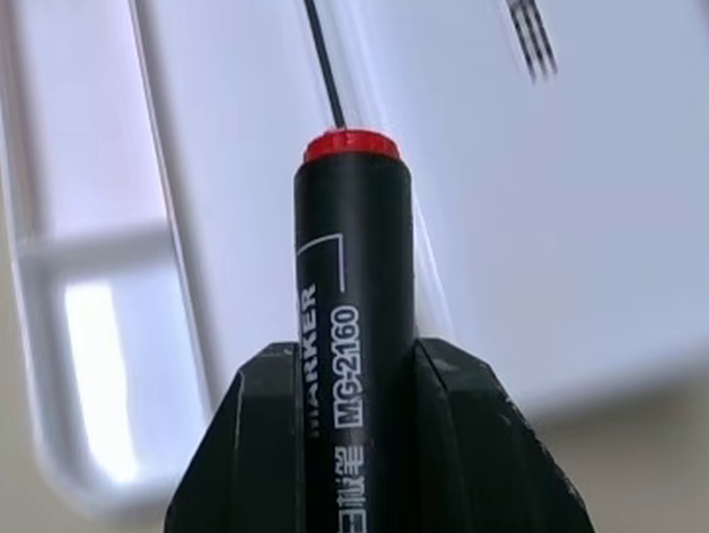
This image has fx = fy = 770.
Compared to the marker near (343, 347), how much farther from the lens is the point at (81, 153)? Estimated 89 millimetres.
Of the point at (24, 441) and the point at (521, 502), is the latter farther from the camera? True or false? false
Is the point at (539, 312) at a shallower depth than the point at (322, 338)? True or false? false
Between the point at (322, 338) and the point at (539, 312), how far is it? ~73 millimetres
